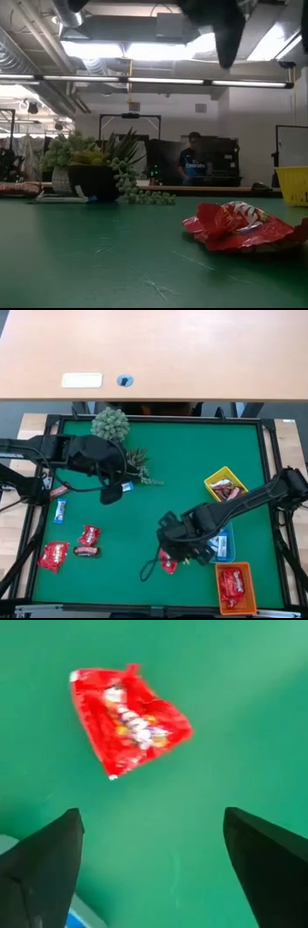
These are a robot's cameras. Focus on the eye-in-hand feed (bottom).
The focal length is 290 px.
How far would my fingertips travel in a straight line to get to the red packet seen at <127, 719> in m? Round it.
0.11 m.
